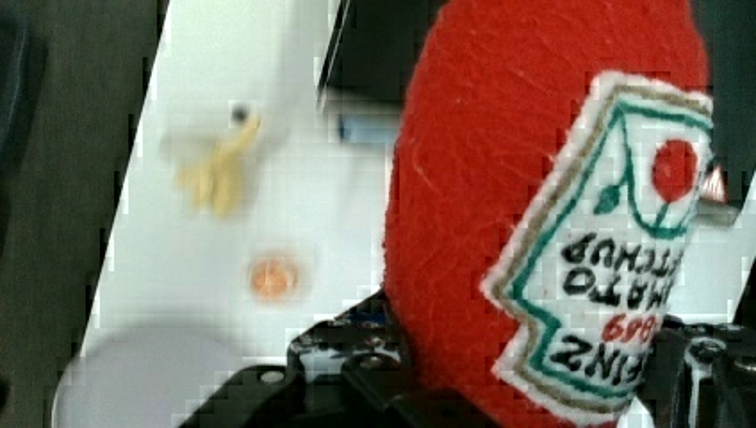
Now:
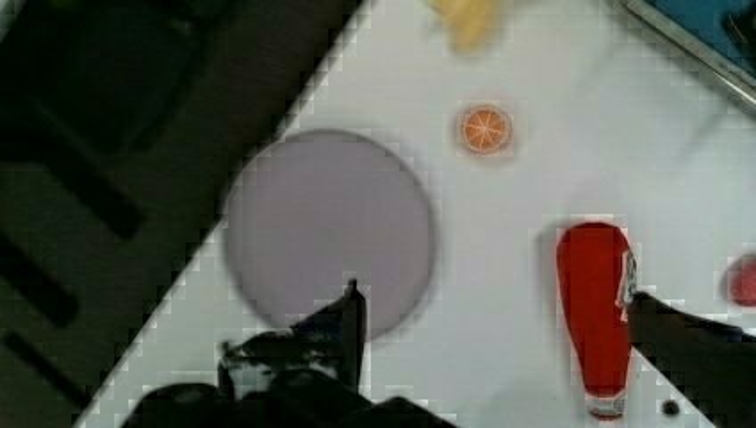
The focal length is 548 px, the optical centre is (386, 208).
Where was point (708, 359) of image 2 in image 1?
on the gripper
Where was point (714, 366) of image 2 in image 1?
on the gripper
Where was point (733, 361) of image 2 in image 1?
on the gripper
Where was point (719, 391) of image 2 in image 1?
on the gripper
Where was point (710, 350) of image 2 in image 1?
on the gripper
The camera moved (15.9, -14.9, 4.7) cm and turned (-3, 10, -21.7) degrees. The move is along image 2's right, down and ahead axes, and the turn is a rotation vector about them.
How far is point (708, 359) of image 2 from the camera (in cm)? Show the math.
Same point in image 1: it moves with the camera, so can't triangulate
Depth by eye ~ 12.9 cm
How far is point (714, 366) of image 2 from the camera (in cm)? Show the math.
Same point in image 1: it moves with the camera, so can't triangulate
Depth by eye ~ 12.7 cm
